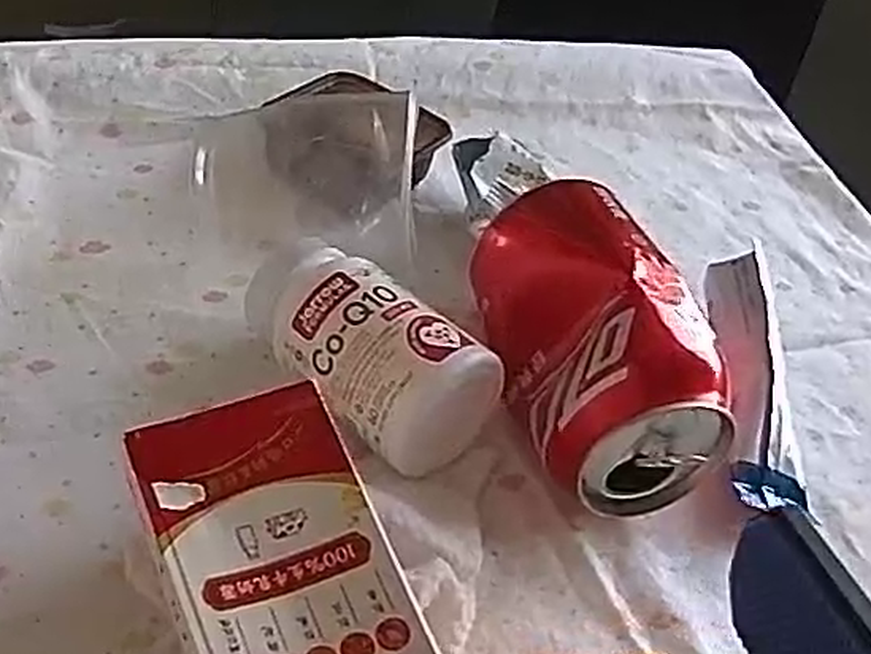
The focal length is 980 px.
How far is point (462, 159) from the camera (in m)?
0.419
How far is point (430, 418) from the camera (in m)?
0.287
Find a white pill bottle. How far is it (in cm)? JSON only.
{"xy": [403, 377], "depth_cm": 28.7}
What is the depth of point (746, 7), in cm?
112.1
